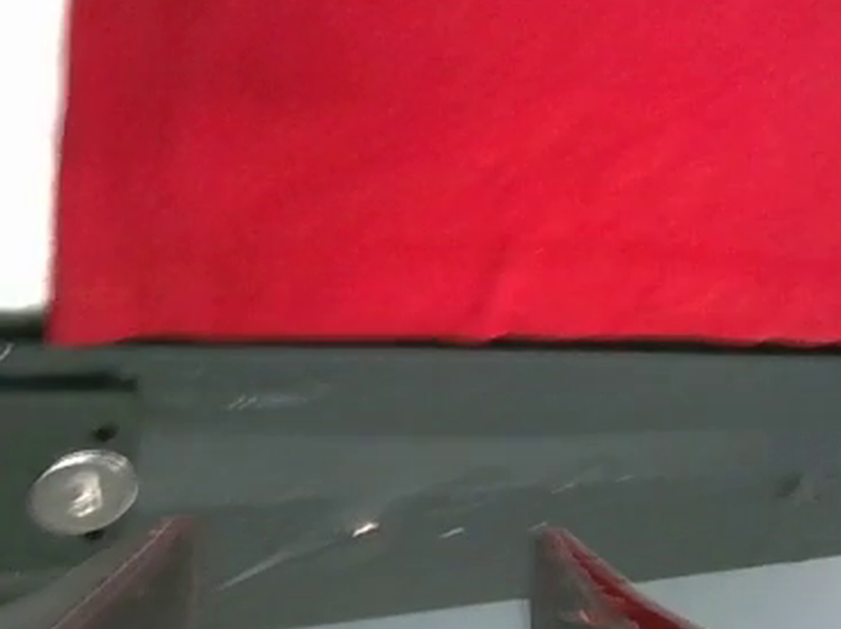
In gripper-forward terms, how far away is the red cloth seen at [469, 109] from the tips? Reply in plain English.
About 5.6 inches, forward only.
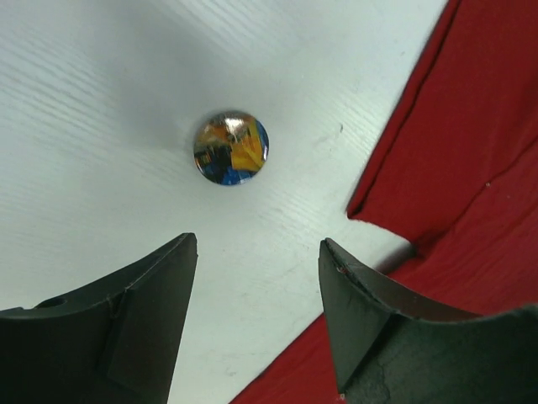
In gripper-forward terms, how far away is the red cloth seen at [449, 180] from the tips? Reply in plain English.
About 4.2 inches, forward only.
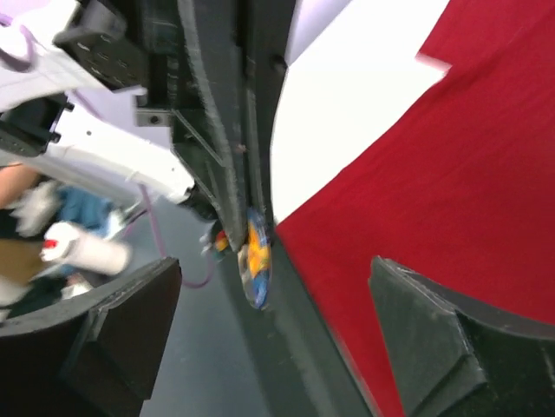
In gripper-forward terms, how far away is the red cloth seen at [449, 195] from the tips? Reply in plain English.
About 8.3 inches, forward only.
